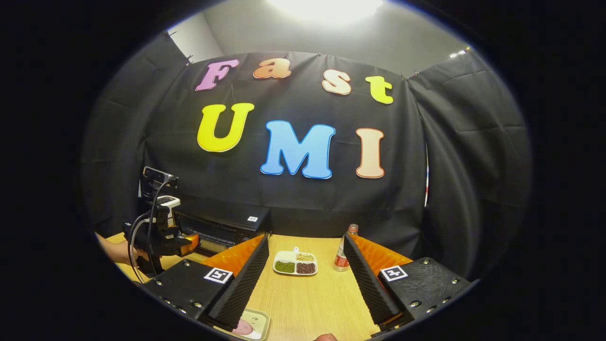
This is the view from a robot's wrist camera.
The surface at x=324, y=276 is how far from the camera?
40.1cm

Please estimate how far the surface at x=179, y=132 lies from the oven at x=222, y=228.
75.7cm

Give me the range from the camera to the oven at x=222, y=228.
38.4cm

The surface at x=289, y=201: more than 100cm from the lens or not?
no

